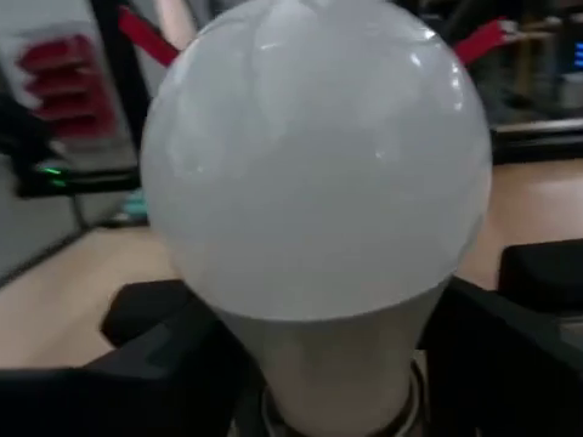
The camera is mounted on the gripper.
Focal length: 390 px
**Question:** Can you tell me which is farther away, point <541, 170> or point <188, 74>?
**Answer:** point <541, 170>

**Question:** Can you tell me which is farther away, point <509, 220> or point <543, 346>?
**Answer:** point <509, 220>

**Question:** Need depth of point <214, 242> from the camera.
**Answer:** around 6.0 cm

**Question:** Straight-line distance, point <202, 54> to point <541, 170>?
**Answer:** around 44.6 cm

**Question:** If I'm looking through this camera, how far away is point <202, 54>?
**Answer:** around 6.3 cm

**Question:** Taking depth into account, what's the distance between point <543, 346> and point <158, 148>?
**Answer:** around 7.1 cm

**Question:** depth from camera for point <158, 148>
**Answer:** around 6.3 cm

